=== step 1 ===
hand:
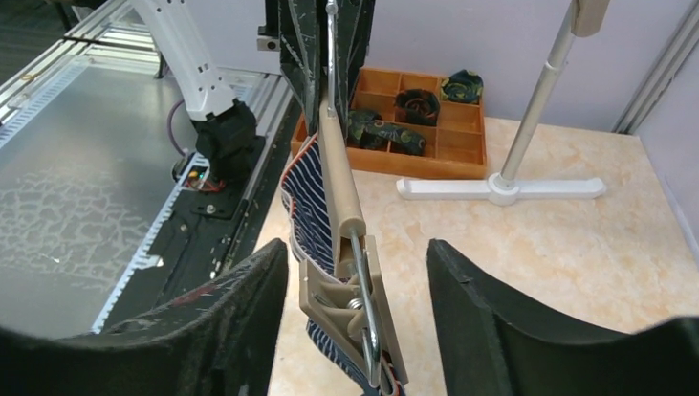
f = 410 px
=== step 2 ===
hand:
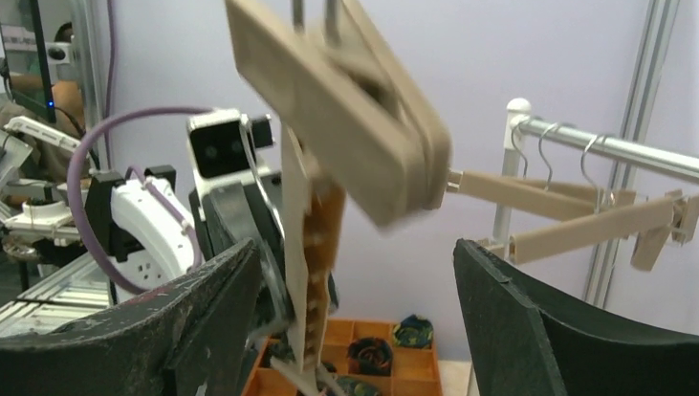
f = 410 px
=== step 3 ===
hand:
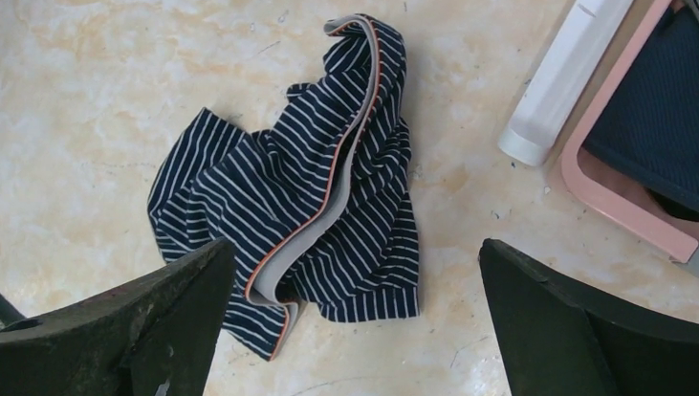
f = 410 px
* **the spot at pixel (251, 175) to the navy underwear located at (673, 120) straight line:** 21.9 centimeters.
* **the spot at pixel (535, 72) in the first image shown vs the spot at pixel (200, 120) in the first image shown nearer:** The spot at pixel (200, 120) in the first image shown.
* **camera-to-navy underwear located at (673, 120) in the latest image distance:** 17.4 centimeters.
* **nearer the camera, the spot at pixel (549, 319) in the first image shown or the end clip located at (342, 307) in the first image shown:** The spot at pixel (549, 319) in the first image shown.
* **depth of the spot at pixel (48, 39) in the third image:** 36.1 centimeters.
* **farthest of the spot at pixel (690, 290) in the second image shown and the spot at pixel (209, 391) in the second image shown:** The spot at pixel (690, 290) in the second image shown.
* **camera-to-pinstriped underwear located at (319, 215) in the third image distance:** 23.7 centimeters.
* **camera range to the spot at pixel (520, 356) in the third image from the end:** 6.2 centimeters.
